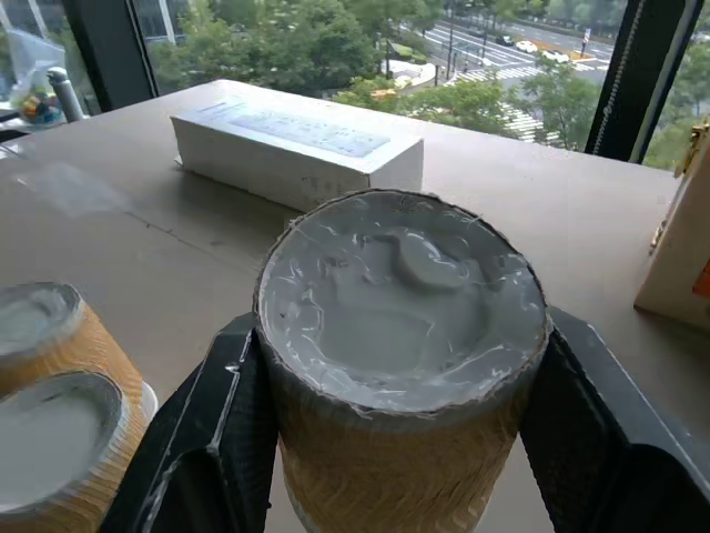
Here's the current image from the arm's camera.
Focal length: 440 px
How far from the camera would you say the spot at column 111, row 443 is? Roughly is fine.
About 6 inches.
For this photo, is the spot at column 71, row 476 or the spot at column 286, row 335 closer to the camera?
the spot at column 286, row 335
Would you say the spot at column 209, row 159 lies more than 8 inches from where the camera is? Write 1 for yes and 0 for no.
1
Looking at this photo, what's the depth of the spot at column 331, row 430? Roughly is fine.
3 inches, roughly.
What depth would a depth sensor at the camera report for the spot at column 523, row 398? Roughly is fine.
The spot at column 523, row 398 sits about 3 inches away.
